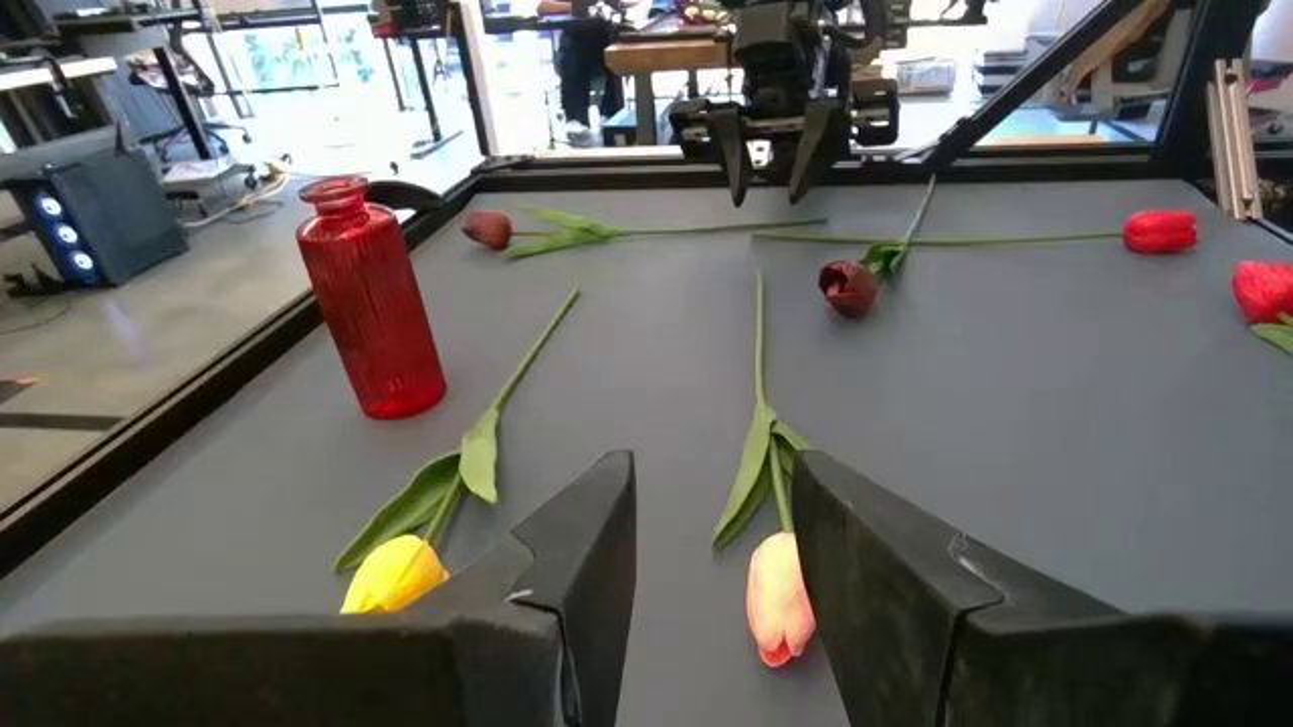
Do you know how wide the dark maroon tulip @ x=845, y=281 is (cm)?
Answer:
4.0 cm.
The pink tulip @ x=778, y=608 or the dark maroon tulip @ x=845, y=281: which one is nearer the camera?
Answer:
The pink tulip.
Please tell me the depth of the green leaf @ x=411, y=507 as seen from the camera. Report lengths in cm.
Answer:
30.7 cm.
